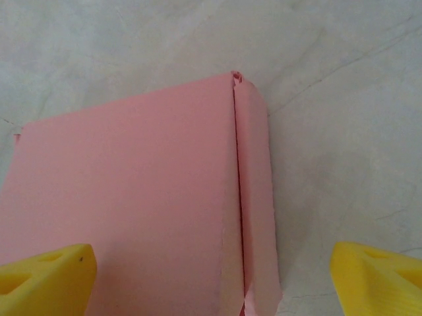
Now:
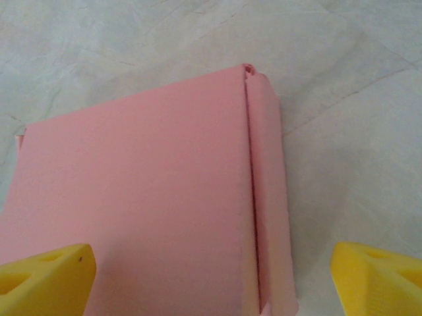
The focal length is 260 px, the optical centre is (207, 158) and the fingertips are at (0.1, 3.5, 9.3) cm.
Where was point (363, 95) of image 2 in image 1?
[326, 83]
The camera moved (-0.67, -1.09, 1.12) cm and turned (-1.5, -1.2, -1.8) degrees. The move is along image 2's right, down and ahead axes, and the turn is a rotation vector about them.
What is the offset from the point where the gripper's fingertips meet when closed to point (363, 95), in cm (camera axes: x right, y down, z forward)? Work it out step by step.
In image 1: (326, 83)
Lens distortion: small
With the camera's turn undone = (326, 83) rotated by (1.5, 1.2, 1.8) degrees = (336, 79)
Shift in x = 336 − 363 = -27 px
Pixels from centre = 336 − 207 = 129 px
Depth = (focal length × move right − pixels from centre × move ahead) ÷ shift = (260 × (-0.67) − 129 × 1.12) ÷ (-27) = (-174.2 − 144.48) ÷ (-27) = -318.68 ÷ (-27) = 11.8 cm
Right of the camera = (x − centre x) × depth ÷ focal length = (363 − 207) × 11.8 ÷ 260 = 7.1 cm
Down from the camera = (y − centre y) × depth ÷ focal length = (95 − 158) × 11.8 ÷ 260 = -2.9 cm
Offset = (right, down, depth) − fingertips = (7.1, -2.9, 11.8) − (0.1, 3.5, 9.3) = (7.0, -6.4, 2.5) cm
Between the fingers? no
